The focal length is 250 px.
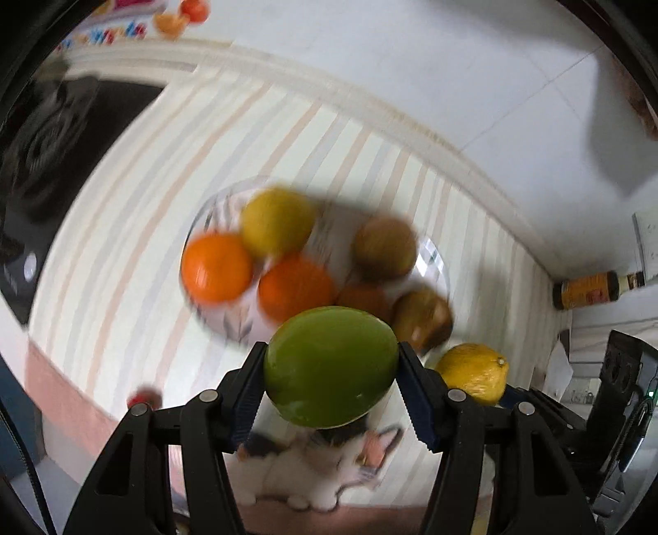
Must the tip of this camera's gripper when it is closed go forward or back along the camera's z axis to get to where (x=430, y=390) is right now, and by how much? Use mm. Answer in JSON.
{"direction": "back", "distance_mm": 57}

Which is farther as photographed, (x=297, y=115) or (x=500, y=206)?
(x=500, y=206)

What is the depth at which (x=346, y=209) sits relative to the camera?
256 mm

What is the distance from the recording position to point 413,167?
31.7 centimetres

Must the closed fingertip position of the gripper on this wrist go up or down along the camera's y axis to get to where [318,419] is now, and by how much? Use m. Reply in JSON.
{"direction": "down", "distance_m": 0.019}

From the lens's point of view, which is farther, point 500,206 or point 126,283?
point 500,206

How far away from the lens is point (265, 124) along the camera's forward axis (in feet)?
0.87

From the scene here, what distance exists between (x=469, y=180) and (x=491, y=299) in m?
0.18

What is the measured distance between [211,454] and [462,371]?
0.15 meters

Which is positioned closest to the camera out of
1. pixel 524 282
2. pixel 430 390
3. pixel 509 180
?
pixel 430 390

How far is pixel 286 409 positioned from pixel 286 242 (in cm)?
13.6

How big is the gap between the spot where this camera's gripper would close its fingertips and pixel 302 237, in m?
0.10

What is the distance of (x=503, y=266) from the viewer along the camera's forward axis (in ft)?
1.13

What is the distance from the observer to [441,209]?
1.047ft

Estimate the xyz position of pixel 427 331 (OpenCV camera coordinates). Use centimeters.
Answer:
(8.6, 4.7, 21.1)

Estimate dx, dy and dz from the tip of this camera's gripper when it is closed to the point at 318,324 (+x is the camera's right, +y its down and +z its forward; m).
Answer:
(-0.004, -0.018, -0.036)

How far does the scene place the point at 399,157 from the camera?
31.3 cm

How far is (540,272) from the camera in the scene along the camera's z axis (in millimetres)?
385

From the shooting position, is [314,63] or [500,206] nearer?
[314,63]

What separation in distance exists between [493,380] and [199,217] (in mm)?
266

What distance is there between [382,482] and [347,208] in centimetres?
32.9

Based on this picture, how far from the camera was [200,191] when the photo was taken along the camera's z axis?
0.23m

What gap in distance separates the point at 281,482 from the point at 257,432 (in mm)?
71

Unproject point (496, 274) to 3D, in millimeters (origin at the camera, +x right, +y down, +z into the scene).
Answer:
(260, -8, 335)

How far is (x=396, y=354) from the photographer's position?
0.323 ft

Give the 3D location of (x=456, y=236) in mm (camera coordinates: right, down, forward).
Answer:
(176, -61, 319)

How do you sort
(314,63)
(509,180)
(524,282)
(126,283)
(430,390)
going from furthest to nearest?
(524,282)
(509,180)
(314,63)
(126,283)
(430,390)
